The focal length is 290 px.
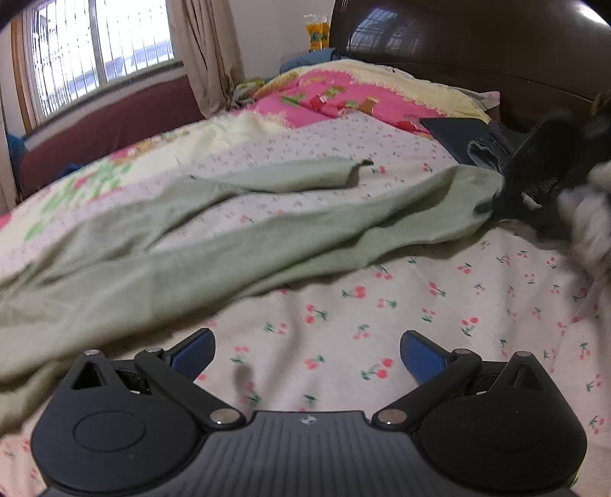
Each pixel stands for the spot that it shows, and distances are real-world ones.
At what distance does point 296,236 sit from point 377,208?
78 millimetres

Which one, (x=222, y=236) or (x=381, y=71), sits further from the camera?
(x=381, y=71)

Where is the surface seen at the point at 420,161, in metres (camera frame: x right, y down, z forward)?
(0.168, -0.153, 0.379)

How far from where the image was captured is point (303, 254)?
226mm

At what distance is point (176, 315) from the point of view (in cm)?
19.1

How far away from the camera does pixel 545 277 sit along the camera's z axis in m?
0.180

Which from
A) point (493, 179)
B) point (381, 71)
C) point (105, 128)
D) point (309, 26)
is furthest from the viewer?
point (105, 128)

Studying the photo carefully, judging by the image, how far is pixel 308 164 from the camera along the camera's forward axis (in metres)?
0.430

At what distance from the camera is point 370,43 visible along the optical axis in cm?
88.1

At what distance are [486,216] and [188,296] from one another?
27.9cm

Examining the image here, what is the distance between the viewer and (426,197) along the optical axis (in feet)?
0.881

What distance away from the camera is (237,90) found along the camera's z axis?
1.682 meters

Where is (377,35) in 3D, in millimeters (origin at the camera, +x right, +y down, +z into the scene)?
(282, -915, 840)

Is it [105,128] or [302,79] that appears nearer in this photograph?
[302,79]

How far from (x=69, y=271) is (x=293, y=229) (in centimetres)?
24.9

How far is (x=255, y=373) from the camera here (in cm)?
16.2

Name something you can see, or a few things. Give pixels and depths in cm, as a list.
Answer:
- bed [382,306]: 19.4 cm
- green pants [235,261]: 22.0 cm

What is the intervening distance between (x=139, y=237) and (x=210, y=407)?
310 mm
